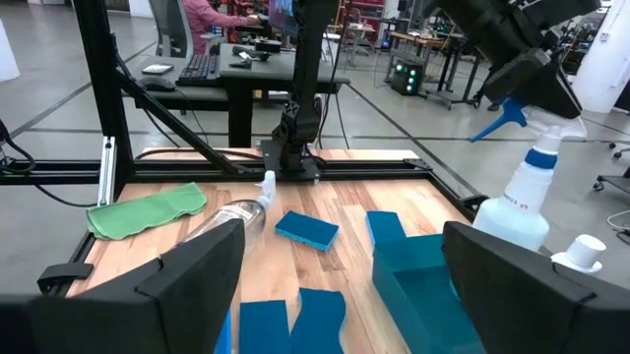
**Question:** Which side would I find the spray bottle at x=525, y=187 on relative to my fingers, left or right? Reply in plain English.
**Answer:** To center on the spray bottle at x=525, y=187, the arm must translate right.

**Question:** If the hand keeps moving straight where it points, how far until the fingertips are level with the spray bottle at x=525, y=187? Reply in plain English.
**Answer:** Along the tool axis, the spray bottle at x=525, y=187 sits beyond the tool tip by 281 mm.

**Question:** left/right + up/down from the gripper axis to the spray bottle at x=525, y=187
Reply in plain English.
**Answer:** The in-plane displacement from the gripper axis to the spray bottle at x=525, y=187 amounts to 257 mm right and 100 mm down.

